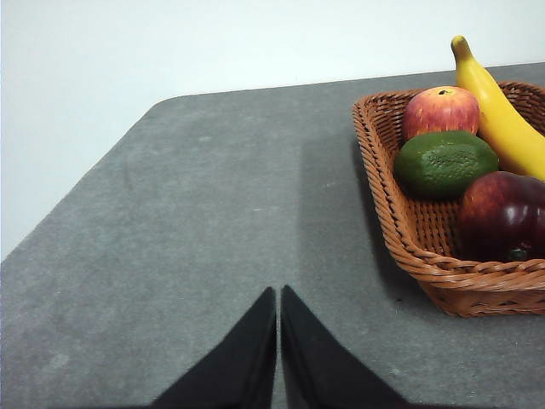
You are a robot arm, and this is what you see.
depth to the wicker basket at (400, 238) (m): 0.23
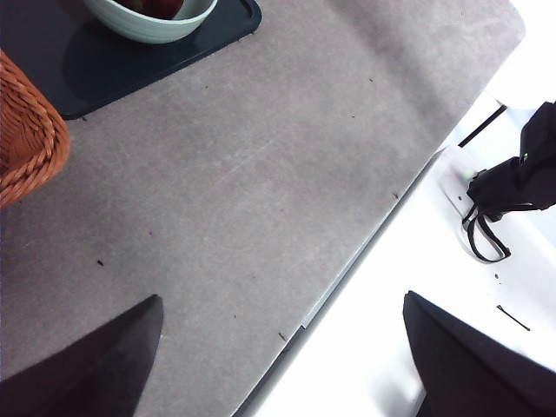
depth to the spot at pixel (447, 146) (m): 0.54
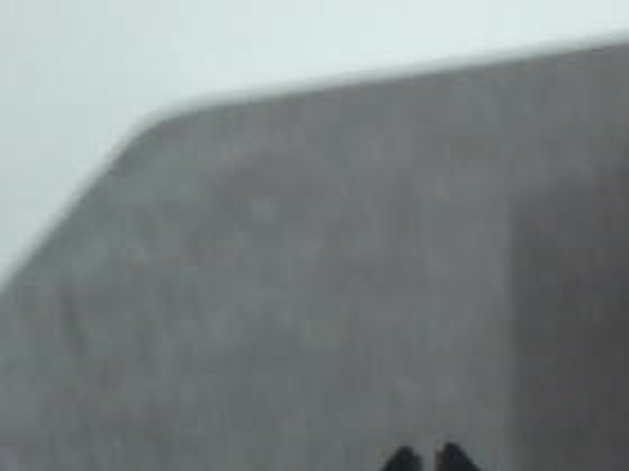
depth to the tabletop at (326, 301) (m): 0.45
